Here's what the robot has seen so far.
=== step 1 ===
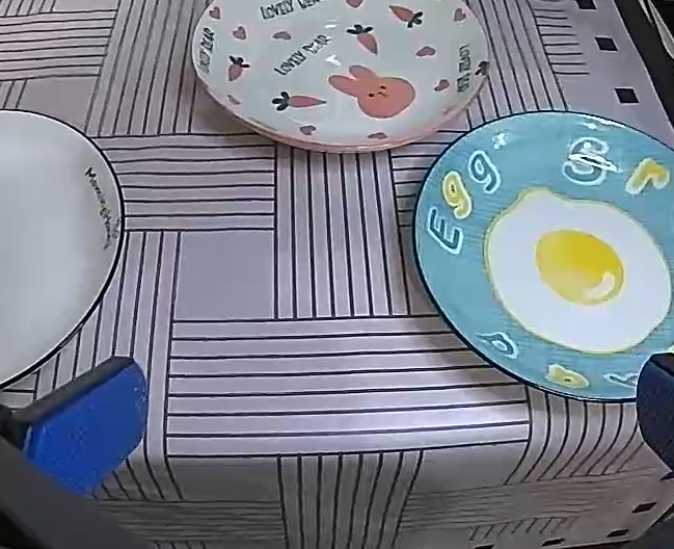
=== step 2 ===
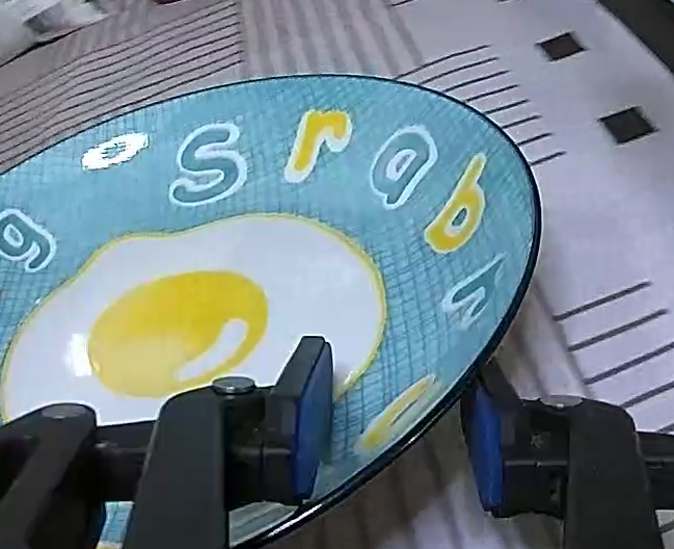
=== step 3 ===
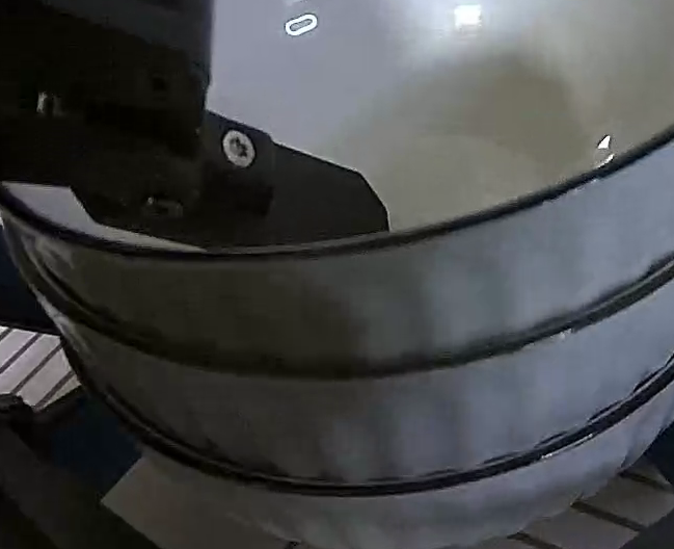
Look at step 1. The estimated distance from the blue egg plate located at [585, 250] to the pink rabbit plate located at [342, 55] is 21.7 centimeters.
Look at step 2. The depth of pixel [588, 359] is 18.6 centimeters.
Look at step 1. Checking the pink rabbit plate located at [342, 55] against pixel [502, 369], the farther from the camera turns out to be the pink rabbit plate located at [342, 55].
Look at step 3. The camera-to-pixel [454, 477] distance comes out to 9.2 centimeters.
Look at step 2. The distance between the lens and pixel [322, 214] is 21.7 centimeters.
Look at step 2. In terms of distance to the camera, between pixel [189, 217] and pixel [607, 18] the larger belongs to pixel [607, 18].
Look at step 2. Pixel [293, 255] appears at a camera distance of 21.3 centimeters.
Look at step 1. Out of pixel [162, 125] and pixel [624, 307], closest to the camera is pixel [624, 307].
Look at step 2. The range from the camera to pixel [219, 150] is 24.0 centimeters.
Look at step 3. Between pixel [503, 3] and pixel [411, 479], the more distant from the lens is pixel [503, 3].
